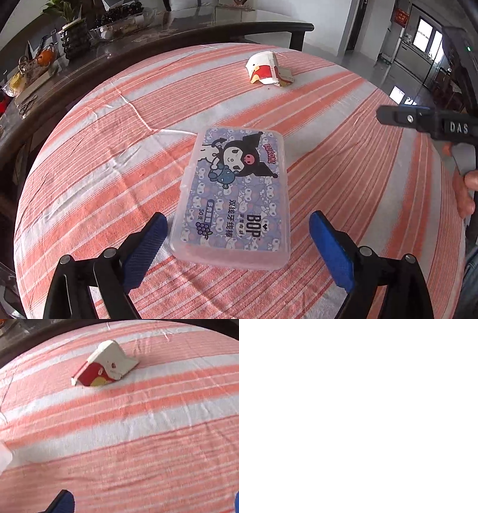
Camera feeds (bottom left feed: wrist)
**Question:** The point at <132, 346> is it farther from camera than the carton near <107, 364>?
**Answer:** yes

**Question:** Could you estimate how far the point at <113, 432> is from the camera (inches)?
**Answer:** about 7.3 in

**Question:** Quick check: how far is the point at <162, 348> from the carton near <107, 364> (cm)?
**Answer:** about 9.4 cm

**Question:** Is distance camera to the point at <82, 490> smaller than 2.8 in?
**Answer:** no

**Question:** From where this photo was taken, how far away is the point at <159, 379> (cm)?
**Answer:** about 22.3 cm

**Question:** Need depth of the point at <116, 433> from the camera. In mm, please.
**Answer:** about 183 mm

